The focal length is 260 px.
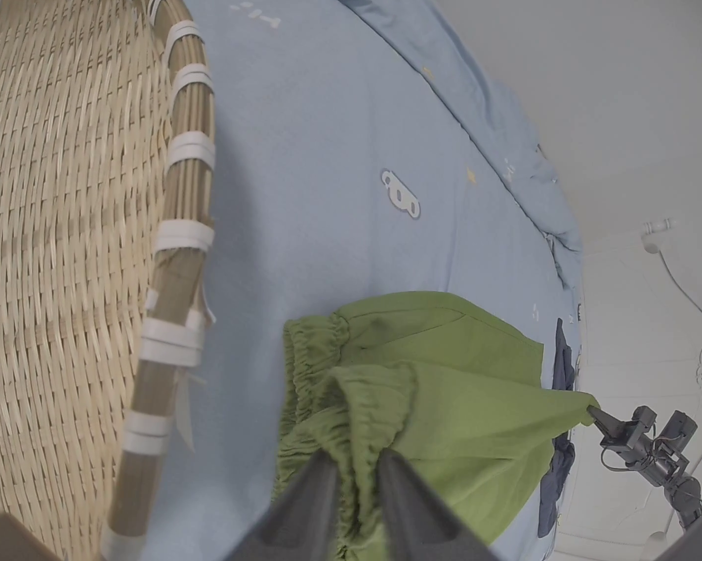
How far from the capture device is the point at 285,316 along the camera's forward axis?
13.6 centimetres

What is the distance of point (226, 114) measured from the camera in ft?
0.455

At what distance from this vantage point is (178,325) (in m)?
0.046

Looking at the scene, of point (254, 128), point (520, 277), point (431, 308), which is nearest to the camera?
point (254, 128)

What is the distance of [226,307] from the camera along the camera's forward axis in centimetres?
11.9

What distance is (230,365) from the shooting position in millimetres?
113

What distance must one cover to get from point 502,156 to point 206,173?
545 millimetres

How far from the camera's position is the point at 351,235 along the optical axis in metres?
0.179

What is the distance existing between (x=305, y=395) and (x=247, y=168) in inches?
5.23

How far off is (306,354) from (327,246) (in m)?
0.071

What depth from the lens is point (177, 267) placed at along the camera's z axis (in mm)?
49

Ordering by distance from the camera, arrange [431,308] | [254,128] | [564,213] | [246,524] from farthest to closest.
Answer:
1. [564,213]
2. [431,308]
3. [254,128]
4. [246,524]

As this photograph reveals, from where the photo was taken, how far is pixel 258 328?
0.126 metres

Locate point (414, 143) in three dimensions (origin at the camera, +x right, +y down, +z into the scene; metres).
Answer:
(0.069, -0.153, 0.263)

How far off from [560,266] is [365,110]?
2.637 feet

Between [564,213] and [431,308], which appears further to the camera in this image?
[564,213]

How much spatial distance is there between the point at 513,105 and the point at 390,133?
0.551 metres

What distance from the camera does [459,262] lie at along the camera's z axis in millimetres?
266

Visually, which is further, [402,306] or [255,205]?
[402,306]

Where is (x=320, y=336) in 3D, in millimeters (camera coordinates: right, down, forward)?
(-17, 30, 135)

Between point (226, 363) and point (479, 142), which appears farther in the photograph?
point (479, 142)

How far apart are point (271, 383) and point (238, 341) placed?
1.11 inches

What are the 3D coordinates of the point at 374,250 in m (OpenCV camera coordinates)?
(0.017, -0.022, 0.189)
